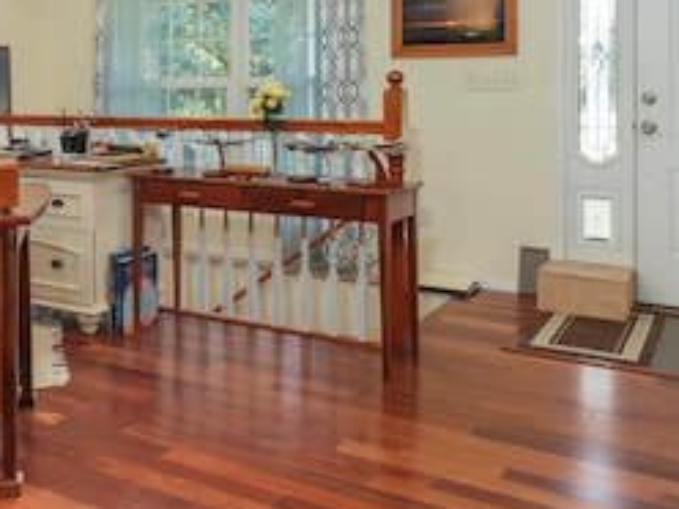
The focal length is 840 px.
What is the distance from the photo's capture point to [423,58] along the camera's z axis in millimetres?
4840

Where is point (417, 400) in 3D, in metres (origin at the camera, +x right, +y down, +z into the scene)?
(0.27, 0.52, 3.26)

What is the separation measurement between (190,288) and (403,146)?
5.25ft

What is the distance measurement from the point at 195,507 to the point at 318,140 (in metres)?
1.97

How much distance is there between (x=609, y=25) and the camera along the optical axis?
4.48 metres

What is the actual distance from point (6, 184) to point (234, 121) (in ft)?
6.19

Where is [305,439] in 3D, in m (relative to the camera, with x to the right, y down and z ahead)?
(-0.13, 0.59, 2.87)

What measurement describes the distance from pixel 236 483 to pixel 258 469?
0.11 metres

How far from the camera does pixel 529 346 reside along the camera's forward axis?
12.9 ft

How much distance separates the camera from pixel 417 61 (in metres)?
4.86

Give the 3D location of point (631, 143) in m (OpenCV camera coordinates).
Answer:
(1.48, -0.59, 4.53)

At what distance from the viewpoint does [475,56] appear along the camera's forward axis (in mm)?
4729

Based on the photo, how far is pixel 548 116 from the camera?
15.2 ft

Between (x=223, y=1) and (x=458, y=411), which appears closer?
(x=458, y=411)

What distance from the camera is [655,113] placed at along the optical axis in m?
4.46

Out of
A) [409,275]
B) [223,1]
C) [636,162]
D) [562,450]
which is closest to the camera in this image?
[562,450]

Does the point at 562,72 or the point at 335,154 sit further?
the point at 562,72

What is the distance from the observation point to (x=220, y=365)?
11.5ft

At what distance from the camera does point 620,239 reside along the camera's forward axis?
4.65m

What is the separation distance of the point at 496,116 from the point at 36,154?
2504mm

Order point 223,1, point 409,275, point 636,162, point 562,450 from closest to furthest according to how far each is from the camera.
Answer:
point 562,450 < point 409,275 < point 636,162 < point 223,1

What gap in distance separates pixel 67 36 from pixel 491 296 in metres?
3.47

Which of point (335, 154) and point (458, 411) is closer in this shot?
point (458, 411)
